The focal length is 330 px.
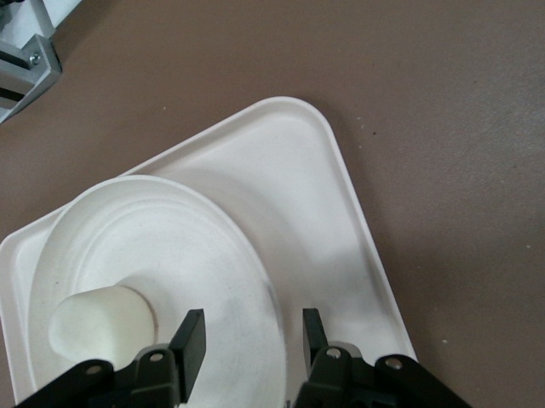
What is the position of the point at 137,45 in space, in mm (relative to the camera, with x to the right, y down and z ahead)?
(-101, -118, 241)

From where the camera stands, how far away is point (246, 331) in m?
0.19

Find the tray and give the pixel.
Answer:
[306, 187]

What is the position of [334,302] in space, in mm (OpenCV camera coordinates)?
(32, 52, 177)

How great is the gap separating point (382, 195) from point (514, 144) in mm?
63

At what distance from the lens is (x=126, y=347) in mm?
189

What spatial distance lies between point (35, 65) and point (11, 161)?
8.8 centimetres

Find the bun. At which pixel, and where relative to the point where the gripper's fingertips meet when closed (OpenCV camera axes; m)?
(102, 327), offset (-0.086, 0.009, 0.019)

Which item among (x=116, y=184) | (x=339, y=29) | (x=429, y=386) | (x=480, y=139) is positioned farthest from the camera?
(x=116, y=184)

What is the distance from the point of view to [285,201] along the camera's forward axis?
0.617 feet

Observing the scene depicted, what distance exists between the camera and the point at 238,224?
19.6 centimetres

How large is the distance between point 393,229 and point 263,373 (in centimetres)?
10.7

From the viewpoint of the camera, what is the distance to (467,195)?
15.9 cm

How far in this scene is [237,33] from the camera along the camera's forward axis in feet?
0.69

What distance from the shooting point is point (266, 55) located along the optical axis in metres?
0.20

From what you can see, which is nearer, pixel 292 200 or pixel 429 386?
pixel 429 386

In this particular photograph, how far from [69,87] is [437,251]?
0.962 ft

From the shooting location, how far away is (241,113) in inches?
7.54

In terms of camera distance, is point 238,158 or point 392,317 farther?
point 238,158
